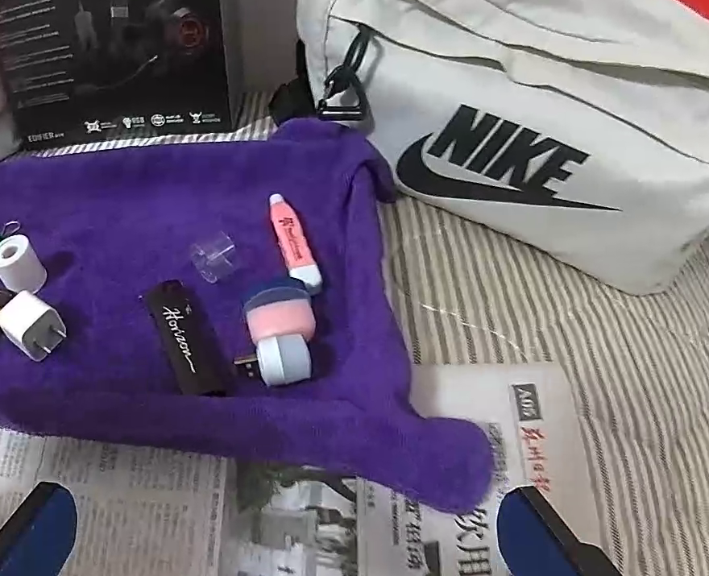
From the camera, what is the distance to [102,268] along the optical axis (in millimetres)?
287

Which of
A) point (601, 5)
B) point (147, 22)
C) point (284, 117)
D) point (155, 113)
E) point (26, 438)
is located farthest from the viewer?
point (284, 117)

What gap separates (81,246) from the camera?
300mm

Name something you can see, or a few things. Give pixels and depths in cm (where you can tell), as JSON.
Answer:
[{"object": "pink pen", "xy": [296, 239], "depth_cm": 29.6}, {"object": "white Nike bag", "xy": [560, 121], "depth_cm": 26.2}, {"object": "black case", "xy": [185, 346], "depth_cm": 23.7}, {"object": "pink-and-blue jar", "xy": [282, 314], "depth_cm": 24.8}, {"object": "clear cap", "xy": [215, 259]}]

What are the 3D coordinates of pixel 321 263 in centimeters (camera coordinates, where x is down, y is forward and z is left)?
(-1.5, 29.8, 2.0)

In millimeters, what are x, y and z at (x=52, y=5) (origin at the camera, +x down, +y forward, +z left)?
(-239, 297, 228)

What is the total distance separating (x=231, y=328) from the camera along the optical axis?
261mm

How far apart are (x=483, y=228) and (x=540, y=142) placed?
3.47 inches

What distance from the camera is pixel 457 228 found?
34.2cm

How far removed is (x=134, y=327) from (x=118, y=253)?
0.067 m

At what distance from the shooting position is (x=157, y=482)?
0.203 metres

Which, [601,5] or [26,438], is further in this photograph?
[601,5]

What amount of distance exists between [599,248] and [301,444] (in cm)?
22.8

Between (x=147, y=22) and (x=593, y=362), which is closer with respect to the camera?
(x=593, y=362)

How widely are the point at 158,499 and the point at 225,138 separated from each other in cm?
31.1

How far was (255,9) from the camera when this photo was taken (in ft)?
1.352

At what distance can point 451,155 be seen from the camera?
30.2cm

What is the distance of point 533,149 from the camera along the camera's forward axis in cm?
27.4
